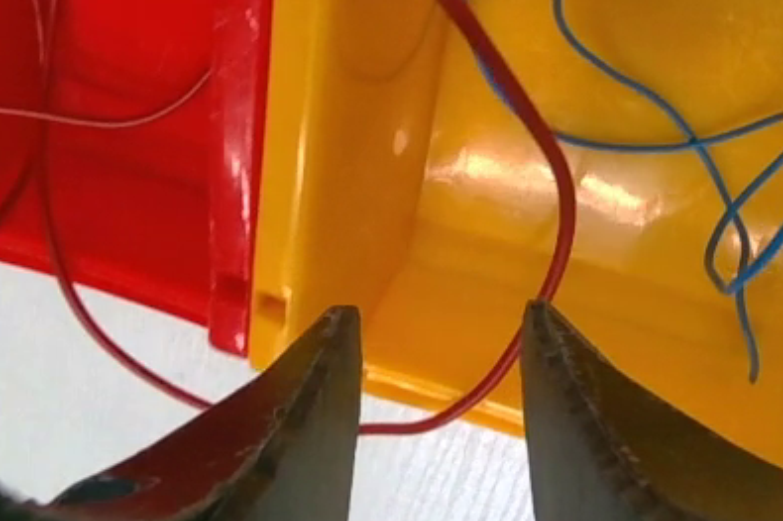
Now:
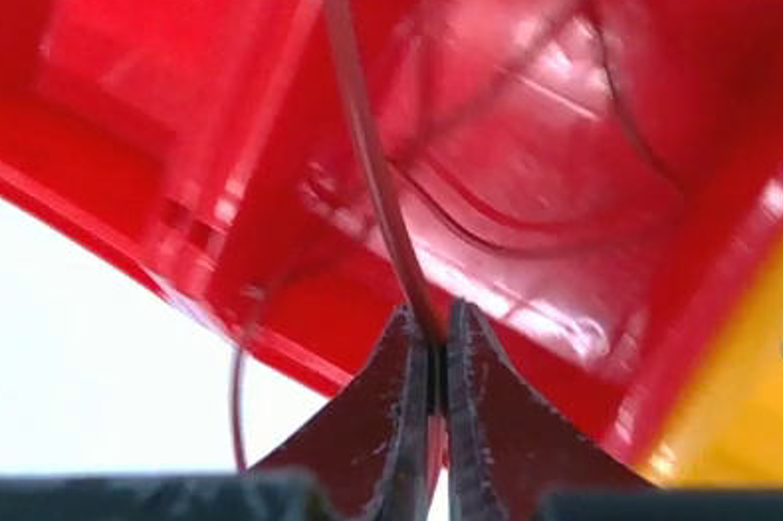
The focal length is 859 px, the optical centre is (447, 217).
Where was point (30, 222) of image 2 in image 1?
out of view
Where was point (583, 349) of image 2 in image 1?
hidden
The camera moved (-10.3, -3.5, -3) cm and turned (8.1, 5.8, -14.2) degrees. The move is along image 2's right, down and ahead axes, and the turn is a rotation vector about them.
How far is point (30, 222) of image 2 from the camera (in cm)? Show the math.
Same point in image 1: out of view, so can't triangulate
Estimated depth ≈ 32.3 cm
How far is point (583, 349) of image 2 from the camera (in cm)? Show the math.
Same point in image 1: hidden, so can't triangulate
Estimated depth ≈ 27.0 cm
